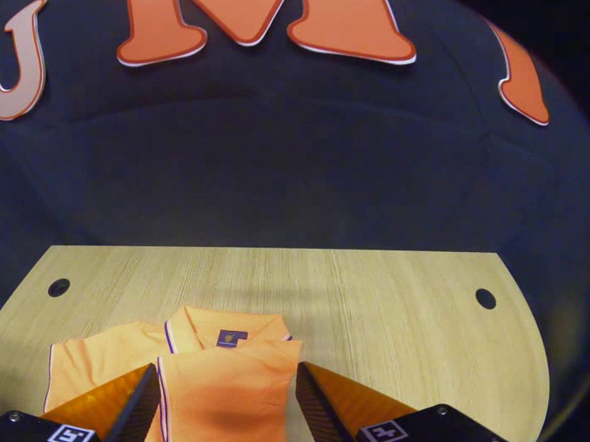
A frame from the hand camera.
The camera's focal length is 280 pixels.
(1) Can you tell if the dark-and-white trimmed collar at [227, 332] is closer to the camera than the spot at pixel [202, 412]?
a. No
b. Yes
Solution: a
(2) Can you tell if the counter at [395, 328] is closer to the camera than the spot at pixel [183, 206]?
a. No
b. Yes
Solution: b
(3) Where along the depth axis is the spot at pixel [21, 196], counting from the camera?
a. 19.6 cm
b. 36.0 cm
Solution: b
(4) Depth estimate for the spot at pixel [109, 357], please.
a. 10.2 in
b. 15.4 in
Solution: a
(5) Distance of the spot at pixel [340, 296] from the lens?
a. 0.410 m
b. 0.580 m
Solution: a
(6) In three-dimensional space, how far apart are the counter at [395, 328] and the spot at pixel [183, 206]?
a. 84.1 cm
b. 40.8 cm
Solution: b
